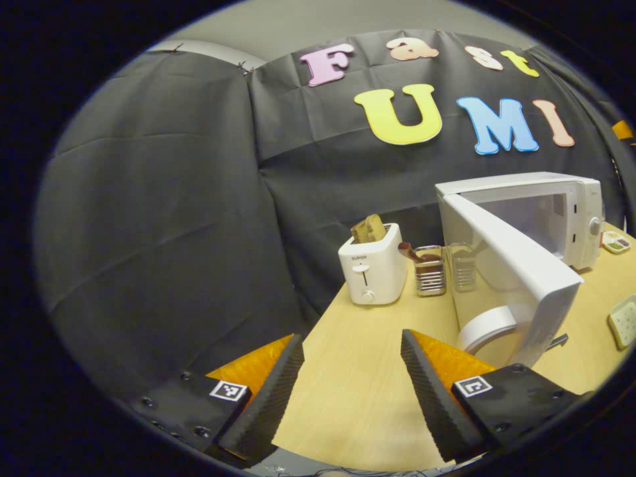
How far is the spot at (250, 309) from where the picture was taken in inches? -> Depth: 28.8 inches.
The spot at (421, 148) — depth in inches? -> I'd estimate 26.8 inches.
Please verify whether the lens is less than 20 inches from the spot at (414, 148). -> No
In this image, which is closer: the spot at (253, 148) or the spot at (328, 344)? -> The spot at (328, 344) is closest.
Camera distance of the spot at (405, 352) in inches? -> Somewhere near 4.5 inches.
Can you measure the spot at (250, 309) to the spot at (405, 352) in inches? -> ~28.5 inches
